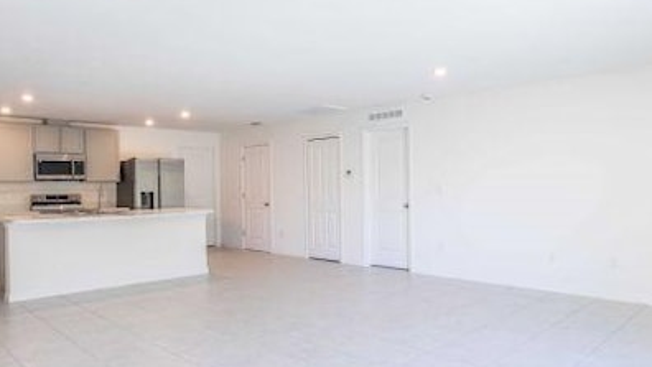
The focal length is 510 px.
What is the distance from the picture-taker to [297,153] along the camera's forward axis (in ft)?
27.7

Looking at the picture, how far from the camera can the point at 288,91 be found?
584 centimetres

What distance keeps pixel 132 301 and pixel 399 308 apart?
2.72 m

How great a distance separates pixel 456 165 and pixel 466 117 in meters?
0.60

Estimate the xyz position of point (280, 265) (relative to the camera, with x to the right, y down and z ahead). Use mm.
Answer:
(-678, 1225, 7533)

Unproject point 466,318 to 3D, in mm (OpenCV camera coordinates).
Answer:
(1247, 1202, 4536)

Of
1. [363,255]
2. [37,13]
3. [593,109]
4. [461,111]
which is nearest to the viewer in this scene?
[37,13]

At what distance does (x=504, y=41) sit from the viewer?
401 centimetres

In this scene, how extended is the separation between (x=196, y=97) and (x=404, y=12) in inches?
139

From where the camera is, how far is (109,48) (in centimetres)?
393

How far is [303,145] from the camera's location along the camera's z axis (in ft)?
27.3

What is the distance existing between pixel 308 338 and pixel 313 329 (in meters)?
0.23

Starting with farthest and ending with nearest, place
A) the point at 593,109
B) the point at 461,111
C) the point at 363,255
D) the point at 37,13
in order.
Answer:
the point at 363,255 → the point at 461,111 → the point at 593,109 → the point at 37,13

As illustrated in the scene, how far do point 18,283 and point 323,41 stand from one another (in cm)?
413

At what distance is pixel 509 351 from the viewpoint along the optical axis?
367cm

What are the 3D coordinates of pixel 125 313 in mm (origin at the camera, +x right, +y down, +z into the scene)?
(-1891, 1229, 4750)

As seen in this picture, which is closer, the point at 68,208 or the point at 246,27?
the point at 246,27

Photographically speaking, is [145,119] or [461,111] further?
[145,119]

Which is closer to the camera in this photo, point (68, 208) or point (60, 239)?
point (60, 239)

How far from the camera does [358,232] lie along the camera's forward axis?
24.6ft

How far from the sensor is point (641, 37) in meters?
3.96

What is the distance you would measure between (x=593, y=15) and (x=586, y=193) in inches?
96.2

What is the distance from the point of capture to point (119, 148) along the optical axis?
8482mm
